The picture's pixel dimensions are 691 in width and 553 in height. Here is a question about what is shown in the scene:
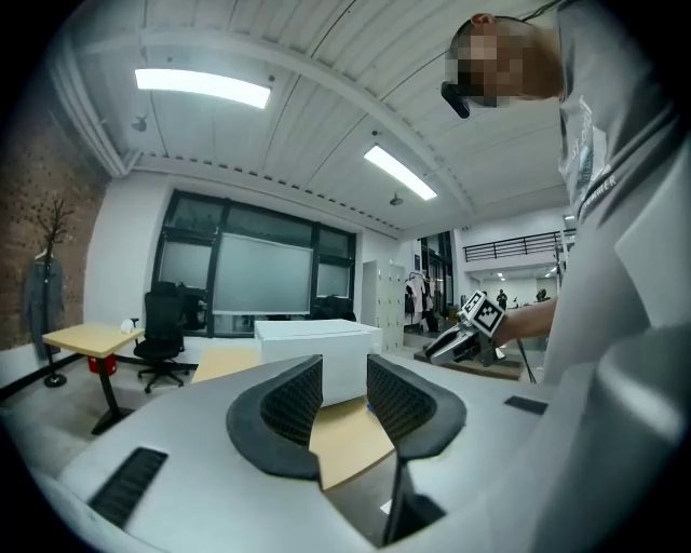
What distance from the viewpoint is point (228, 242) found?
233.3 centimetres

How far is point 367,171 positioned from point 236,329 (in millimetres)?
3248

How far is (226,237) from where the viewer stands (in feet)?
7.590

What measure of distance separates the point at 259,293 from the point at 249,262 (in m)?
0.542

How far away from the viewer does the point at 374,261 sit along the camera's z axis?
3148 mm

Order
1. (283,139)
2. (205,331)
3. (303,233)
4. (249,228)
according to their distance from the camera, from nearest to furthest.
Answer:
(283,139) → (205,331) → (249,228) → (303,233)

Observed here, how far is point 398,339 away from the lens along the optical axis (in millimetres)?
3258

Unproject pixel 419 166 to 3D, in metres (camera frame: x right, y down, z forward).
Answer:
(1.015, -1.532, 1.932)

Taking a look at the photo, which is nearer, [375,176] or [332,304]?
[332,304]

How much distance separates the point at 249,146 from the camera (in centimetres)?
159.8

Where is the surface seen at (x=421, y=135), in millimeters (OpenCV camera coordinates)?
(851, -1606, 1425)

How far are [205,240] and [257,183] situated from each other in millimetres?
1238

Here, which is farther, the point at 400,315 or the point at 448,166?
the point at 400,315

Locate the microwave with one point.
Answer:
[320,351]

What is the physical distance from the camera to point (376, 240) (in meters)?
3.749

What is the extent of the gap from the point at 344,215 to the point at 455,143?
2.270 meters

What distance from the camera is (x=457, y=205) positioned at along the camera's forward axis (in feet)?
8.907

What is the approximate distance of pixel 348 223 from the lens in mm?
3322
